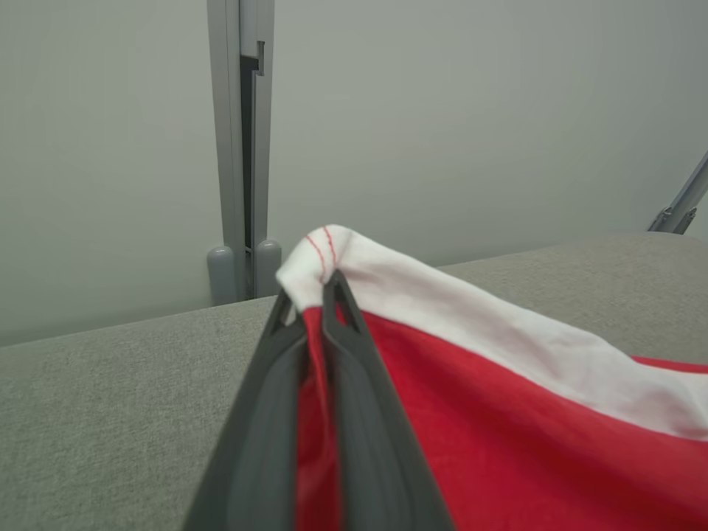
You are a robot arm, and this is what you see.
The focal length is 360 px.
What's the distance from my viewpoint to the spot at [252, 253] in mm?

534 millimetres

What's the distance from my viewpoint to the spot at [70, 463] in mm?

153 millimetres

What's the distance from my viewpoint to the grey post seen at [234, 147] in mm?

428 millimetres

What's the distance from my viewpoint to the spot at [75, 61] in mm?

309 millimetres

What's the distance from my viewpoint to the spot at [135, 58] in mm?

328 millimetres

What's the distance from my viewpoint to the spot at [505, 222] in mm?

712 millimetres

Is it more than 250 millimetres from the camera to the spot at [92, 503]?

no

Can you tell how far the spot at [102, 427] is from the camera in mm?

170 millimetres

